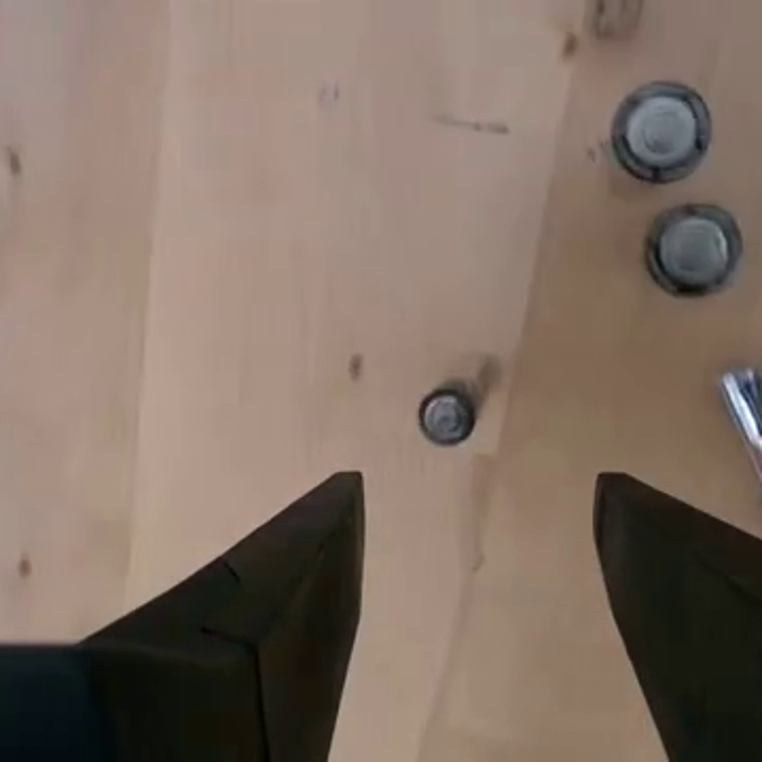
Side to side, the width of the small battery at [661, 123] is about 14 mm.
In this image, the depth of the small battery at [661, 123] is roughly 98 mm.
